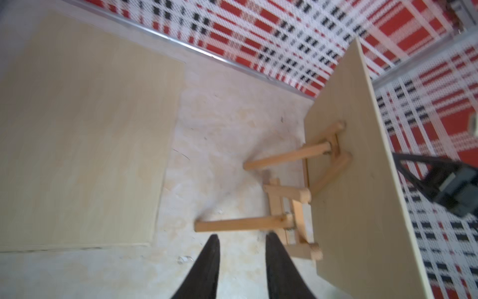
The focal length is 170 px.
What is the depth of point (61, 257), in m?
0.278
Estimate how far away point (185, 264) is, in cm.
35.5
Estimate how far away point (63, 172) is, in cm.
31.0
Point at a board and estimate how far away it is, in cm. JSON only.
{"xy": [90, 91], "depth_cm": 37.3}
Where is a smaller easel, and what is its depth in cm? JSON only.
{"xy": [281, 221], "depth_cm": 26.5}
